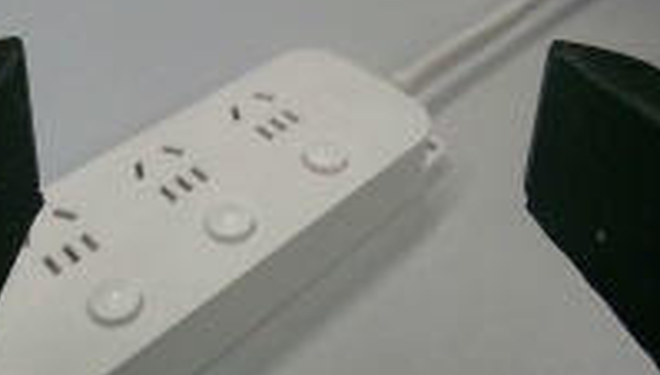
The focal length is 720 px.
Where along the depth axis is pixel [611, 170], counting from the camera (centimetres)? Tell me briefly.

Maybe 9.7 centimetres.

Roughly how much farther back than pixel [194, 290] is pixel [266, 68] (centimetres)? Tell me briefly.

Just about 7.1 centimetres.

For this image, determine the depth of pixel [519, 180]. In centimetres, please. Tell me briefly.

That's 28.4 centimetres.

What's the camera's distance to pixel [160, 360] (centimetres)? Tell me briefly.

It's roughly 19.7 centimetres from the lens.

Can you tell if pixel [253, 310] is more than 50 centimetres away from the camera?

no

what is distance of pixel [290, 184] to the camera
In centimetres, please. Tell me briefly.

Roughly 23.1 centimetres from the viewpoint.

